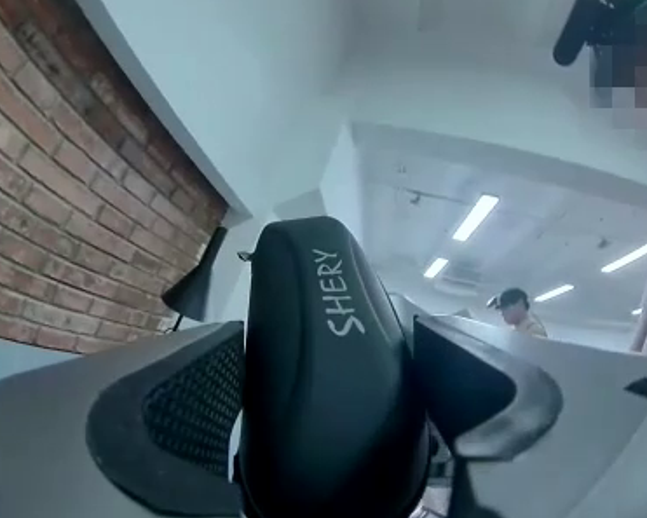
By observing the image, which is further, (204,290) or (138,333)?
(138,333)

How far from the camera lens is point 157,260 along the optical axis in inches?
31.93

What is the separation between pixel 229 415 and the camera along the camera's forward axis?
104mm

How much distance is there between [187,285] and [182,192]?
1.225 ft

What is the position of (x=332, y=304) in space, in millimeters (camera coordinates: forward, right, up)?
(109, 3, -18)

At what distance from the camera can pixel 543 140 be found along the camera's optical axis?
103.8cm

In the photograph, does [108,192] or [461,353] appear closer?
[461,353]

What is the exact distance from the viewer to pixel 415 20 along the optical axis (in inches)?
55.16

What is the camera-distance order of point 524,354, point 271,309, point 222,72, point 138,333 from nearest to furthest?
point 524,354 → point 271,309 → point 222,72 → point 138,333

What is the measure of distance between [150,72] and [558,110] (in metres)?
1.979

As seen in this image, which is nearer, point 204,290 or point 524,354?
point 524,354

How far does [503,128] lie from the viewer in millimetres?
1101

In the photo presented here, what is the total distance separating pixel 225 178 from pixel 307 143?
50.2 centimetres

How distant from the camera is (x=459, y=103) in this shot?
3.914ft

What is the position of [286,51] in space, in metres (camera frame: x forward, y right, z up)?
(0.897, -0.171, 0.883)

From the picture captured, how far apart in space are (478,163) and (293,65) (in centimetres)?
112.8

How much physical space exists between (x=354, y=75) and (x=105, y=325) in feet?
5.839

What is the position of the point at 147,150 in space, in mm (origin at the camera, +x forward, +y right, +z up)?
(627, -509, 282)

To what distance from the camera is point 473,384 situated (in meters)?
0.079

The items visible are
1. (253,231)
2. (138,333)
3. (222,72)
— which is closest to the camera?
(222,72)

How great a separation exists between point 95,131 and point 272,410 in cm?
72.4

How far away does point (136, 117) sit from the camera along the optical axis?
21.58 inches

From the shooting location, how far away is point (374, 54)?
1.440 m
